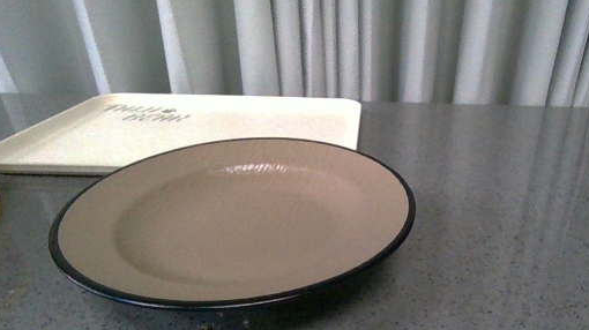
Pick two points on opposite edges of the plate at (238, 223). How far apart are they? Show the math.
Actual span ≈ 21.2 cm
Opposite edges: (50, 235), (414, 211)
Span in pixels = √((414 − 50)² + (235 − 211)²) = 365 px
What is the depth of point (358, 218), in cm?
31.8
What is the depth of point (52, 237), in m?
0.255
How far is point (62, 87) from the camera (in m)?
0.758
